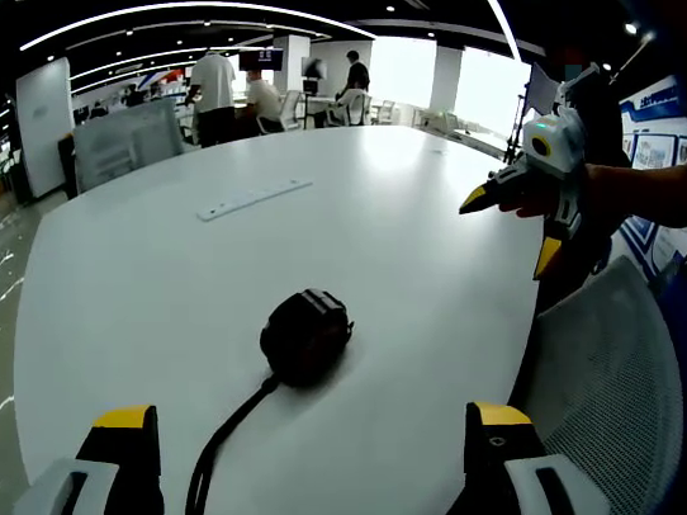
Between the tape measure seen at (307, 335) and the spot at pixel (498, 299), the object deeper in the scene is the spot at pixel (498, 299).
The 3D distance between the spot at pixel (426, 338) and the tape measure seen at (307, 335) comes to 17 cm.
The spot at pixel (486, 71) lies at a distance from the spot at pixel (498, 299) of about 565 cm.
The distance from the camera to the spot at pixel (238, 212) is 51 cm.
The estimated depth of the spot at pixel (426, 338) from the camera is 31 cm.
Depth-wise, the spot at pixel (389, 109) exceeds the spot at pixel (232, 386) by 463 cm.
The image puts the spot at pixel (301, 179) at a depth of 67 cm.
